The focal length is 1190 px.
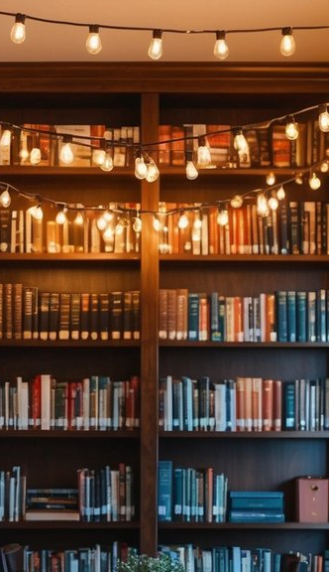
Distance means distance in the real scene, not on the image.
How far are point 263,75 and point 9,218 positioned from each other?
1.28 m

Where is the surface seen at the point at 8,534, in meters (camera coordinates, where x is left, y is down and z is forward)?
(0.70, 1.12, 5.26)

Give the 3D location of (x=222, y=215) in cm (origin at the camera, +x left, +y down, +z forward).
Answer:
(-23, -28, 480)

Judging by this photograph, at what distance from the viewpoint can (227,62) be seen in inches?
210

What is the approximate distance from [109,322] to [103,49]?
1.16 m

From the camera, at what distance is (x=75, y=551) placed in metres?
5.08

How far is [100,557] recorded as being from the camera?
5.07m

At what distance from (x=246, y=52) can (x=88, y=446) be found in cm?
186

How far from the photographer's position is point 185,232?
5306mm

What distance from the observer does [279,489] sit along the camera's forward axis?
532cm

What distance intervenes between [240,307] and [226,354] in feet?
0.91

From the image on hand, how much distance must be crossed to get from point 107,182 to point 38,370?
2.99 ft

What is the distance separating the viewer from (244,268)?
546 centimetres

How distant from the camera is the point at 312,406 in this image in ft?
17.0

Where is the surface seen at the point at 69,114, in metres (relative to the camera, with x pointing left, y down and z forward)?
(0.44, -0.78, 5.56)

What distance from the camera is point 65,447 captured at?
5330 millimetres

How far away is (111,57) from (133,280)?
99cm

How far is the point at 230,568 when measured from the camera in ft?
16.7
